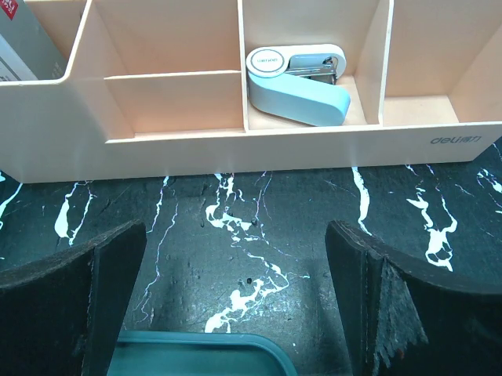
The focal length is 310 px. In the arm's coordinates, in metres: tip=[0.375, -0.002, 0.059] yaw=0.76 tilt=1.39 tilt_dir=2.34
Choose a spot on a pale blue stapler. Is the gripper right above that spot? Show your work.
Pale blue stapler: at (298, 82)
Where the gripper would land: (239, 254)
Gap right in the picture ≈ 0.037 m
Gap up in the picture ≈ 0.087 m
Picture right, in the arm's axes = (cos(yaw), sin(yaw)) = (cos(0.76), sin(0.76)) = (0.725, 0.689)
Picture up, in the arm's axes = (-sin(yaw), cos(yaw)) = (-0.689, 0.725)
Move = gap right × picture right + gap up × picture up = 0.037 × (0.725, 0.689) + 0.087 × (-0.689, 0.725) = (-0.033, 0.089) m
Goal = tip + move = (0.375, -0.002) + (-0.033, 0.089) = (0.342, 0.087) m
Distance to move = √((-0.033)² + 0.089²) = 0.095 m
Lined up (within 0.02 m)? 0.095 ≥ 0.02, so no
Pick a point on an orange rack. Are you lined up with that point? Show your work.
Orange rack: at (236, 150)
Where the gripper would land: (239, 254)
Gap right in the picture ≈ -0.001 m
Gap up in the picture ≈ 0.057 m
Picture right, in the arm's axes = (cos(yaw), sin(yaw)) = (cos(0.76), sin(0.76)) = (0.725, 0.689)
Picture up, in the arm's axes = (-sin(yaw), cos(yaw)) = (-0.689, 0.725)
Move = gap right × picture right + gap up × picture up = -0.001 × (0.725, 0.689) + 0.057 × (-0.689, 0.725) = (-0.040, 0.041) m
Goal = tip + move = (0.375, -0.002) + (-0.040, 0.041) = (0.335, 0.039) m
Distance to move = √((-0.040)² + 0.041²) = 0.057 m
Lined up (within 0.02 m)? 0.057 ≥ 0.02, so no
